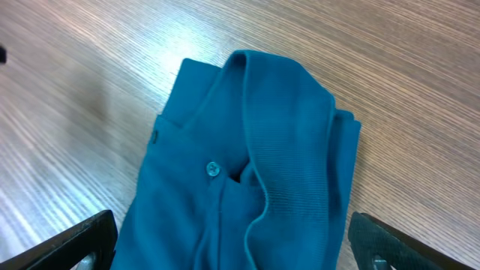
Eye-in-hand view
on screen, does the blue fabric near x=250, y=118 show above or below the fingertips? above
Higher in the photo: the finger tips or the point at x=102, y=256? the finger tips
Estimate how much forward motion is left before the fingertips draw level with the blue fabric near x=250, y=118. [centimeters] 8.5 centimeters
